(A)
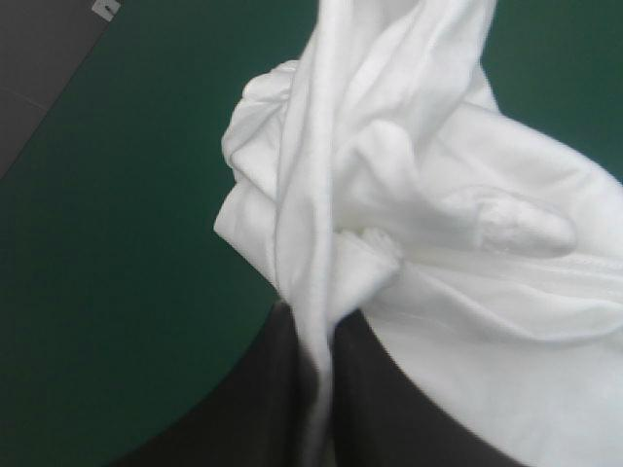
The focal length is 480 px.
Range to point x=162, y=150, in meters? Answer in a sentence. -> It's roughly 0.450 m from the lens.
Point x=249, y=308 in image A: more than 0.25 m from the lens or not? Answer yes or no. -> Yes
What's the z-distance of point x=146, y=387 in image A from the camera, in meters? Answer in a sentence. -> Point x=146, y=387 in image A sits about 0.367 m away.
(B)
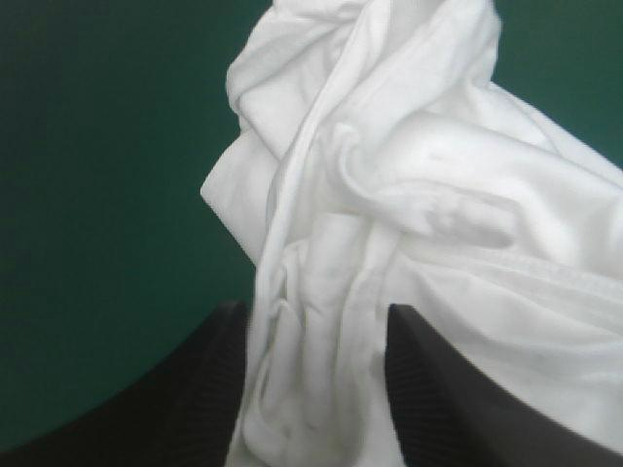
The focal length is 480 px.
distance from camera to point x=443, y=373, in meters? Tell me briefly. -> 0.086 m from the camera.
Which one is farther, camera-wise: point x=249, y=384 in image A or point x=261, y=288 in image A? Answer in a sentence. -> Point x=261, y=288 in image A sits farther back.
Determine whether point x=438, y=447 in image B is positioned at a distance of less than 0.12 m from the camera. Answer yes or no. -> Yes
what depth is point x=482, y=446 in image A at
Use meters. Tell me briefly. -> Roughly 0.065 m from the viewpoint.
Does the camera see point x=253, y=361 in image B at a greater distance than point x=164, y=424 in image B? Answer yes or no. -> Yes
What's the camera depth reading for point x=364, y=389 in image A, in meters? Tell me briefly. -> Depth: 0.080 m.
